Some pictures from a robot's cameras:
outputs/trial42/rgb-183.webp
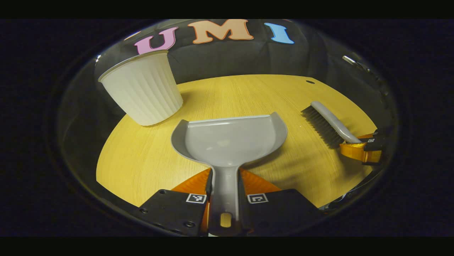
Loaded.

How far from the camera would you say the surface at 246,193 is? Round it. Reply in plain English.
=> It's 8 centimetres away.
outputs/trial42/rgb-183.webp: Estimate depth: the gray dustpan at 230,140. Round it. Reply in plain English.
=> Depth: 19 centimetres.
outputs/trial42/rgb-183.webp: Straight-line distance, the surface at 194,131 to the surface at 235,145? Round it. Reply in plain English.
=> They're about 9 centimetres apart.
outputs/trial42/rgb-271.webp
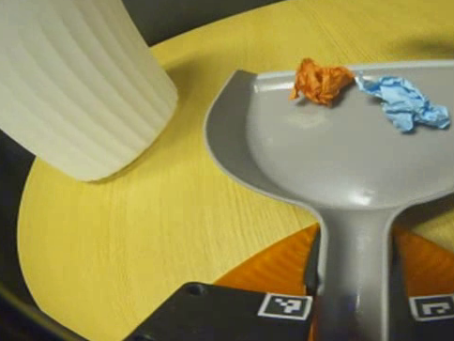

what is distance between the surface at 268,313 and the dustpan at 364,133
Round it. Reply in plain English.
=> That's roughly 15 centimetres.
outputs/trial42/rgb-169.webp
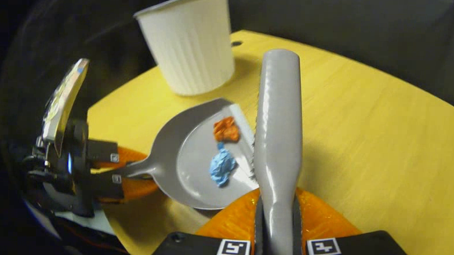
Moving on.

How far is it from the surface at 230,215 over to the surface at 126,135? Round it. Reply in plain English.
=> Estimated: 35 centimetres.
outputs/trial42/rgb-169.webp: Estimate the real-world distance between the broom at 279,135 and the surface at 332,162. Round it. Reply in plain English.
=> Straight line: 15 centimetres.
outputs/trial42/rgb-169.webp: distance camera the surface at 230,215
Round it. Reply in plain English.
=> About 10 centimetres.
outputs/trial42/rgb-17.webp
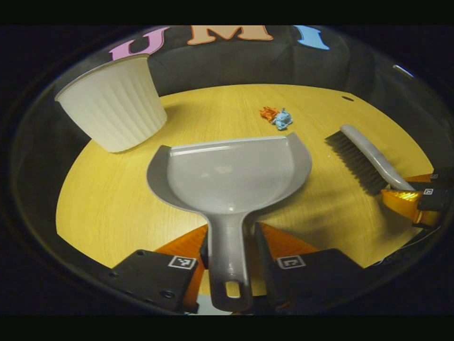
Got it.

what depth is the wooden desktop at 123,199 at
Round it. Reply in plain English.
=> Looks like 19 centimetres.
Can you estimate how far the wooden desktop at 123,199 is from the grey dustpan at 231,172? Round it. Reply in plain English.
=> Straight line: 18 centimetres.
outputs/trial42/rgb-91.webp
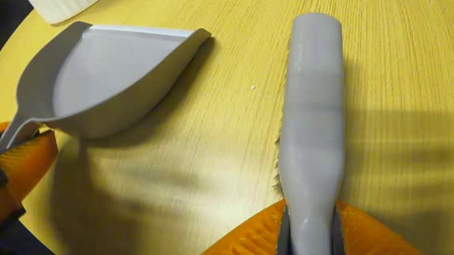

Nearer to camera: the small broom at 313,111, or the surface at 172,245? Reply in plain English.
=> the small broom at 313,111
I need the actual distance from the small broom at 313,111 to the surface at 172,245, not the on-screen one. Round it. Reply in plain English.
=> ~14 centimetres
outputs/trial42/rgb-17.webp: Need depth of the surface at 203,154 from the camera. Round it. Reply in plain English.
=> 21 centimetres from the camera.
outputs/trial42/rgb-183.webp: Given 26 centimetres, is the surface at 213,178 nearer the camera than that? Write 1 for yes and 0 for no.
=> 1
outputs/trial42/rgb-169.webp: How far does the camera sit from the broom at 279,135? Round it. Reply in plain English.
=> The depth is 12 centimetres.
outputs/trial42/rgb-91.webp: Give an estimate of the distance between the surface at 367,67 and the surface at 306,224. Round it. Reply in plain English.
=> 15 centimetres or so.
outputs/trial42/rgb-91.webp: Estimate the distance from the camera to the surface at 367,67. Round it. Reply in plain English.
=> Roughly 18 centimetres.
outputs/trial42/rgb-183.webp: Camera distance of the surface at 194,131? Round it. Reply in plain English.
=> About 21 centimetres from the camera.
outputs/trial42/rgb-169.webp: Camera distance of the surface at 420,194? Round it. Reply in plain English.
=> Looks like 14 centimetres.
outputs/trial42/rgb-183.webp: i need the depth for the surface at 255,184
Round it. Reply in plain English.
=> The surface at 255,184 sits about 9 centimetres away.
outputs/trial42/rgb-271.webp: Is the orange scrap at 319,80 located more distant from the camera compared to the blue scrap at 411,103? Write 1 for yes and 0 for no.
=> 1
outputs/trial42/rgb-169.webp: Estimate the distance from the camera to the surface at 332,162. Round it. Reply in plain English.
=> I'd estimate 22 centimetres.
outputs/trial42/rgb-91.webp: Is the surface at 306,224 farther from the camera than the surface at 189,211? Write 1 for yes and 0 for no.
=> 0
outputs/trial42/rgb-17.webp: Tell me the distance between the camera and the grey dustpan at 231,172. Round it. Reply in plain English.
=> Looks like 19 centimetres.
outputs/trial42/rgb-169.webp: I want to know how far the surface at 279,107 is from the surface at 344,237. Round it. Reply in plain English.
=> Straight line: 10 centimetres.
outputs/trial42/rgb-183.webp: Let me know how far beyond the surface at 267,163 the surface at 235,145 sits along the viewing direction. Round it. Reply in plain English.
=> 3 centimetres.
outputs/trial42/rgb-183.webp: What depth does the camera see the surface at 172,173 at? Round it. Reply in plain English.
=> That's 15 centimetres.
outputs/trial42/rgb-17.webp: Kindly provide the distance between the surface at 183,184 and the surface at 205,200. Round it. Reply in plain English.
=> Estimated: 4 centimetres.
